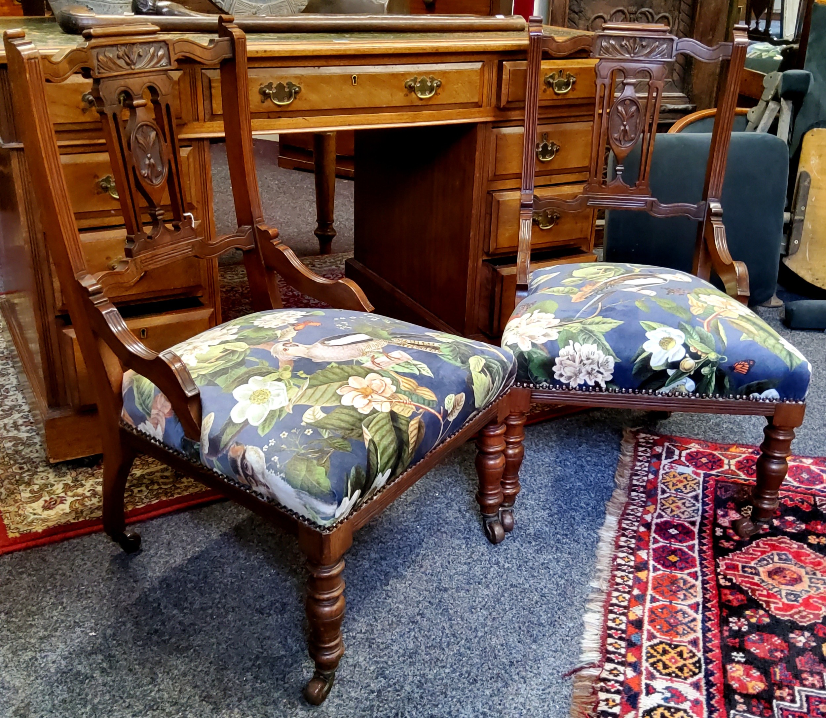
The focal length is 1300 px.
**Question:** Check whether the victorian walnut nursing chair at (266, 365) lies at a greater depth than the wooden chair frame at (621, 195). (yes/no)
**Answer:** no

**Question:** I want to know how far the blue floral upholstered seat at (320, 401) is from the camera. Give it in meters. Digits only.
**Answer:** 1.79

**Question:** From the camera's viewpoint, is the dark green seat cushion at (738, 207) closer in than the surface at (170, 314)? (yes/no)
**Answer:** no

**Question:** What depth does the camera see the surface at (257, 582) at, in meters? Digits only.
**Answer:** 2.10

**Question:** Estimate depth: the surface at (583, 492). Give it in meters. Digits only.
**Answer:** 2.35

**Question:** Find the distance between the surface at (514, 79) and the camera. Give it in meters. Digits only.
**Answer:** 2.48

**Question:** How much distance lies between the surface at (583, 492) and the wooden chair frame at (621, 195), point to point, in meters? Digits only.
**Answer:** 0.55

